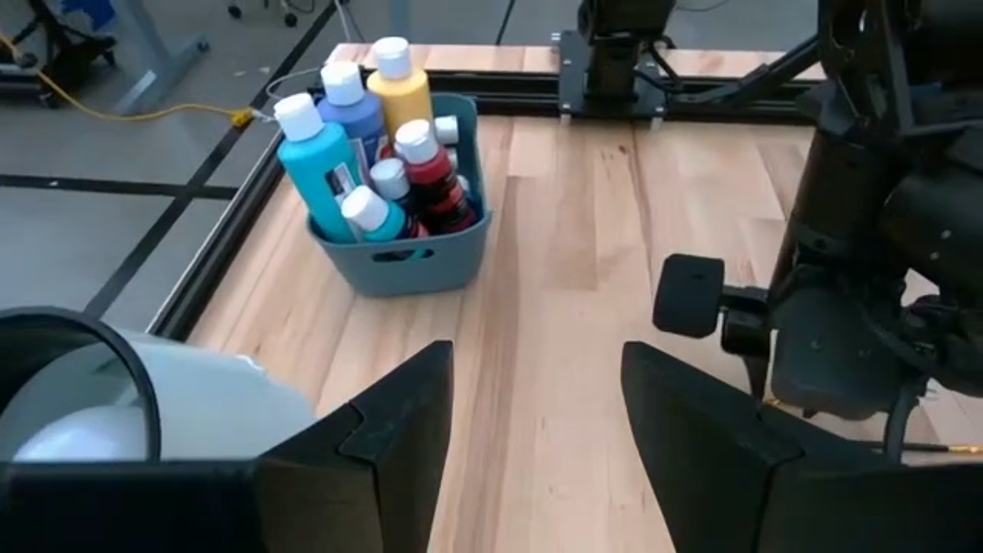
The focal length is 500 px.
Q: Distance of the teal paint bottle at pixel (315, 152) from the gripper fingertips? Give it in centimetres.
A: The distance from the fingertips to the teal paint bottle at pixel (315, 152) is 28.6 cm.
Q: The white cap at pixel (295, 109): nearer than 20 cm to the end effector's fingertips?
A: no
